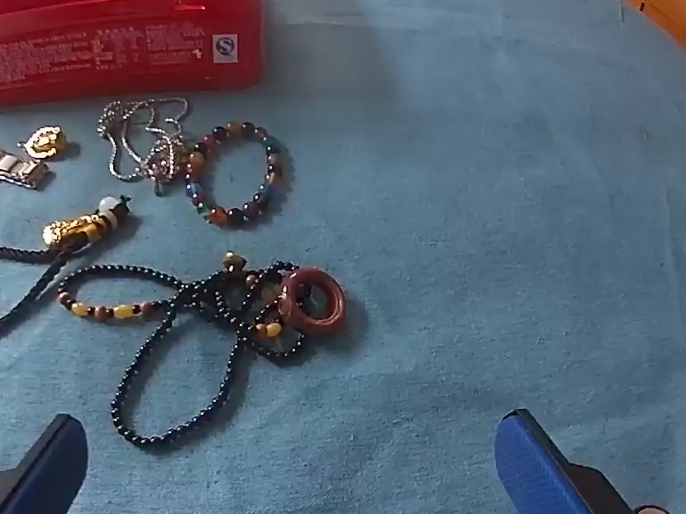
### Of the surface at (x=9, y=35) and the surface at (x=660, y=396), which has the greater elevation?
the surface at (x=9, y=35)

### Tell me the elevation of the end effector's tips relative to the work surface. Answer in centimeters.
5.4 centimeters

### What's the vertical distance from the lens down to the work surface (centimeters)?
17.9 centimeters

